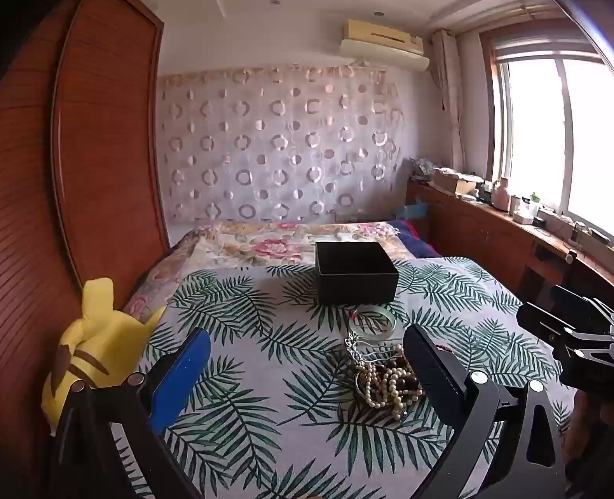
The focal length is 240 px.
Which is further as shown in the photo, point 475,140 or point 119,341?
point 475,140

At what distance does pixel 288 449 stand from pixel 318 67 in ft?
7.910

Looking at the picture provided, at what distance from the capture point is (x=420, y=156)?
2135 mm

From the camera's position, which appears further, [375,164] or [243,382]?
[375,164]

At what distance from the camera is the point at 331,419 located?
0.644 ft

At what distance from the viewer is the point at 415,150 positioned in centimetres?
211.1

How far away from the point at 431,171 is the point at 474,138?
571mm

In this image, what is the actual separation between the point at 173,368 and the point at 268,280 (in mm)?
374

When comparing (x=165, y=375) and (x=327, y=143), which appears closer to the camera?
(x=165, y=375)

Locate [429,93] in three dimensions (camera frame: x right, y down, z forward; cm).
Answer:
(126.7, -164.7, 185.5)

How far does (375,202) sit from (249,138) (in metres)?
1.341

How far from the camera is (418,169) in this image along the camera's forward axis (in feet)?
6.800

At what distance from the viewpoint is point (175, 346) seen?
0.280 m

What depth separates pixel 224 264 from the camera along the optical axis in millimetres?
1061

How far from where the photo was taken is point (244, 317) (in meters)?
0.345

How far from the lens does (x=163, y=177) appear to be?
1914 millimetres

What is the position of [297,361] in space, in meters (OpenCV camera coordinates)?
(-0.012, 0.137, 0.271)

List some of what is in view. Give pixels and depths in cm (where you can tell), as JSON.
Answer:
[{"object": "wooden wardrobe", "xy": [93, 152]}, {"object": "floral quilt", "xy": [268, 241], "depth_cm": 135.4}, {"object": "bangle", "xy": [373, 321]}, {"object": "yellow plush toy", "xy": [89, 346]}]
